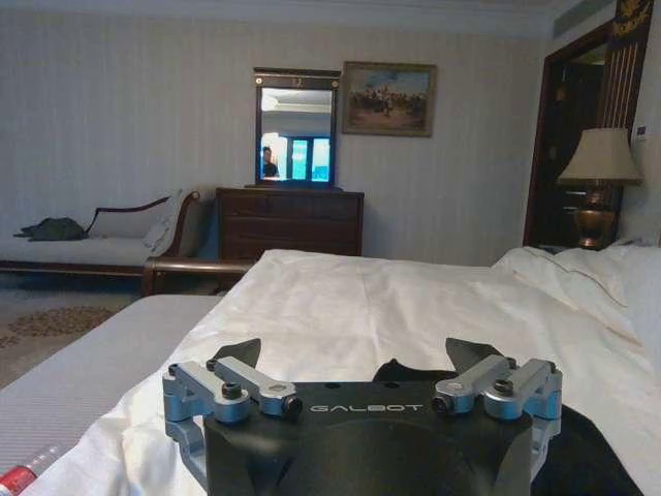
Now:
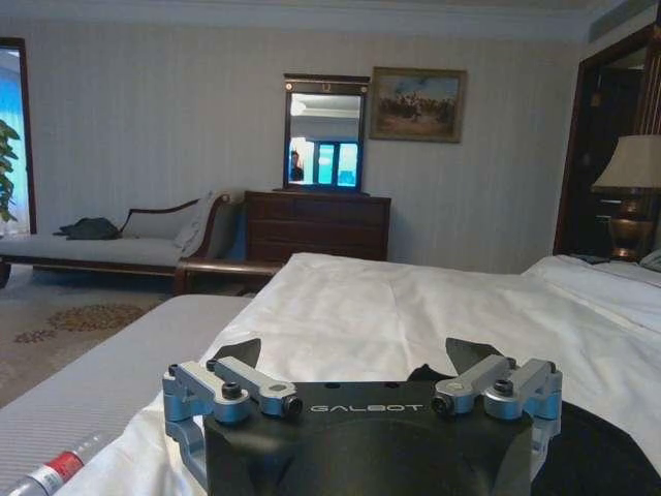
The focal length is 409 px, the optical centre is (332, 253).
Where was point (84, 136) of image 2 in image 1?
[44, 133]
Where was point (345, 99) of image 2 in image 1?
[316, 94]
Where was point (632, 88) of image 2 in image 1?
[594, 83]
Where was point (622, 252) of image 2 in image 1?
[587, 242]
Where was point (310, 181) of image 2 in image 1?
[283, 177]
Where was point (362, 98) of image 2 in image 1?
[333, 93]
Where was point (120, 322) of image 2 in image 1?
[87, 326]
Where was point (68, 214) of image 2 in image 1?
[30, 214]
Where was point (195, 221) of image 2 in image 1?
[165, 219]
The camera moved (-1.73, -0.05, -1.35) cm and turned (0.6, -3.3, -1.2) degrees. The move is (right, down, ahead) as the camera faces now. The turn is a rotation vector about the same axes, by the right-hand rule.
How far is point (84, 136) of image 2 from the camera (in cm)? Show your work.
Same point in image 1: (44, 133)
Lens distortion: small
Corrected for the turn = (44, 133) rotated by (-0.6, 3.3, 1.2) degrees = (81, 136)
Disparity in x = 81 - 84 = -3 px, too small to triangulate
Depth ≈ 367.8 cm
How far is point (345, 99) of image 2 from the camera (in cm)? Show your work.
Same point in image 1: (316, 94)
Lens distortion: small
Corrected for the turn = (316, 94) rotated by (-0.6, 3.3, 1.2) degrees = (343, 99)
Disparity in x = 343 - 345 = -2 px, too small to triangulate
Depth ≈ 350.7 cm
